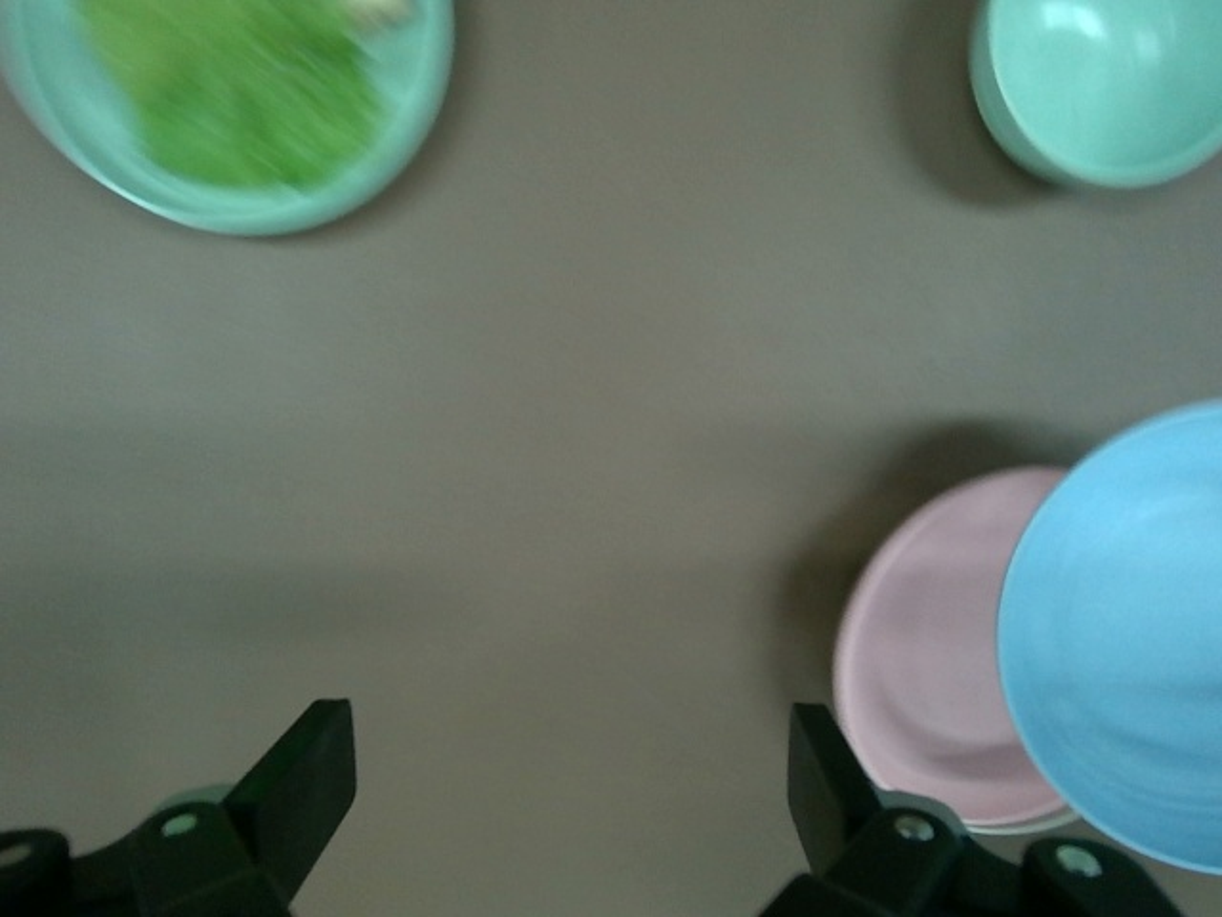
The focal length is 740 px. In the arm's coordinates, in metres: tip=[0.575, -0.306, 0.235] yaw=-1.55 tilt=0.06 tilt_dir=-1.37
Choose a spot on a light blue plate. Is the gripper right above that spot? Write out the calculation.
Light blue plate: at (1125, 652)
Going straight down, the gripper lands at: (571, 550)
Gap right in the picture ≈ 0.282 m
Gap up in the picture ≈ -0.053 m
Picture right, in the arm's axes = (cos(yaw), sin(yaw)) = (cos(-1.55), sin(-1.55)) = (0.021, -1.000)
Picture up, in the arm's axes = (-sin(yaw), cos(yaw)) = (1.000, 0.021)
Move = gap right × picture right + gap up × picture up = 0.282 × (0.021, -1.000) + (-0.053) × (1.000, 0.021) = (-0.047, -0.283) m
New position = tip + move = (0.575, -0.306) + (-0.047, -0.283) = (0.528, -0.589) m
Length of the move = √((-0.047)² + (-0.283)²) = 0.287 m
Lined up (within 0.02 m)? 0.287 ≥ 0.02, so no
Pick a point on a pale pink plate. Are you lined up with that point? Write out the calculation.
Pale pink plate: at (936, 652)
Going straight down, the gripper lands at: (571, 550)
Gap right in the picture ≈ 0.196 m
Gap up in the picture ≈ -0.058 m
Picture right, in the arm's axes = (cos(yaw), sin(yaw)) = (cos(-1.55), sin(-1.55)) = (0.021, -1.000)
Picture up, in the arm's axes = (-sin(yaw), cos(yaw)) = (1.000, 0.021)
Move = gap right × picture right + gap up × picture up = 0.196 × (0.021, -1.000) + (-0.058) × (1.000, 0.021) = (-0.054, -0.197) m
New position = tip + move = (0.575, -0.306) + (-0.054, -0.197) = (0.521, -0.503) m
Length of the move = √((-0.054)² + (-0.197)²) = 0.204 m
Lined up (within 0.02 m)? 0.204 ≥ 0.02, so no
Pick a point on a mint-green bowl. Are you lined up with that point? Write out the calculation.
Mint-green bowl: at (1108, 86)
Going straight down, the gripper lands at: (571, 550)
Gap right in the picture ≈ 0.275 m
Gap up in the picture ≈ 0.232 m
Picture right, in the arm's axes = (cos(yaw), sin(yaw)) = (cos(-1.55), sin(-1.55)) = (0.021, -1.000)
Picture up, in the arm's axes = (-sin(yaw), cos(yaw)) = (1.000, 0.021)
Move = gap right × picture right + gap up × picture up = 0.275 × (0.021, -1.000) + 0.232 × (1.000, 0.021) = (0.238, -0.270) m
New position = tip + move = (0.575, -0.306) + (0.238, -0.270) = (0.813, -0.576) m
Length of the move = √(0.238² + (-0.270)²) = 0.360 m
Lined up (within 0.02 m)? 0.360 ≥ 0.02, so no
